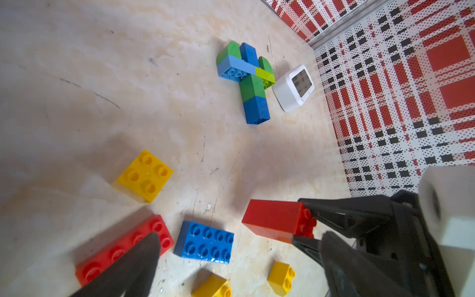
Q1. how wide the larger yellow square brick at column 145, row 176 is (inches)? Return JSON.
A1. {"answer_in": 1.2}

